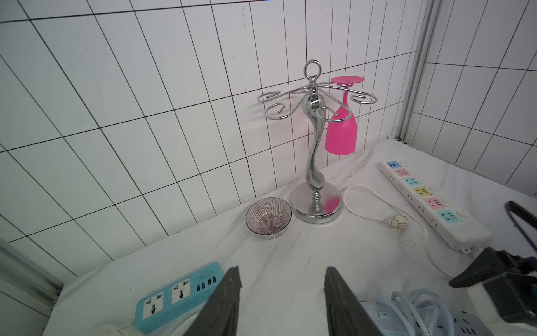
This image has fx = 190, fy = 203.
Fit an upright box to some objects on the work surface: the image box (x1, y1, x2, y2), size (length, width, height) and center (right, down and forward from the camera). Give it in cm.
ribbed glass bowl: [246, 197, 292, 240], [10.2, 9.8, 4.7], [0.2, 12.6, 48.2] cm

